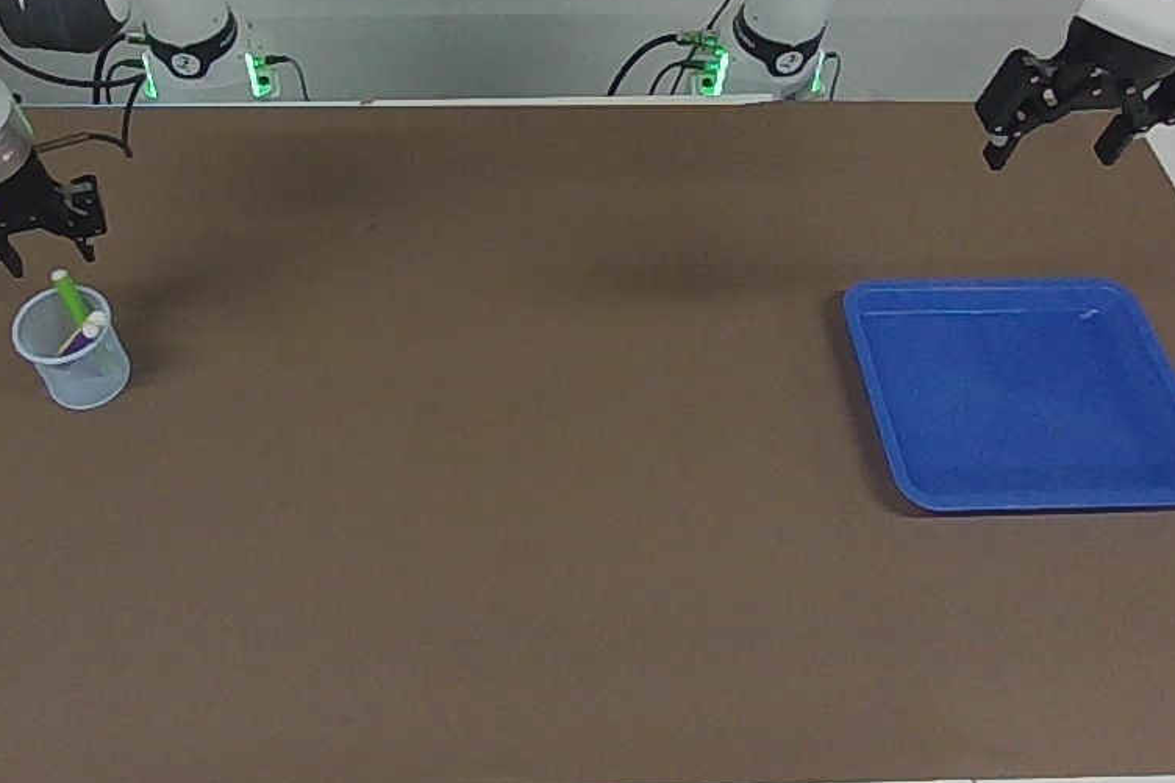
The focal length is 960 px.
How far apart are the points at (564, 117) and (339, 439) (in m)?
0.53
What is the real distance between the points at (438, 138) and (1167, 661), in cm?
92.3
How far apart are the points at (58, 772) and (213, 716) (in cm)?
12.7
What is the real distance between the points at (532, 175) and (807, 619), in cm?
58.7
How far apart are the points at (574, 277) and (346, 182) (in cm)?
30.7
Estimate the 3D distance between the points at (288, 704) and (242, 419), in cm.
28.4
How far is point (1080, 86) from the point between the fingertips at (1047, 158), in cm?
9.2
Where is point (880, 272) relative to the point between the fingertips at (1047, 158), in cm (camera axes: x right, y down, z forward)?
0.4, 8.4, 34.0
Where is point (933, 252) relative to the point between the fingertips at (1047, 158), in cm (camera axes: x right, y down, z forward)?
7.1, 6.1, 35.3
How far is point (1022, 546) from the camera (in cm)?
91.1
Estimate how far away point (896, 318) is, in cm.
105.1
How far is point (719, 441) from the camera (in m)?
0.97
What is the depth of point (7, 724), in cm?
80.9
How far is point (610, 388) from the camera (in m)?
1.01
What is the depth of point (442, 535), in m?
0.91
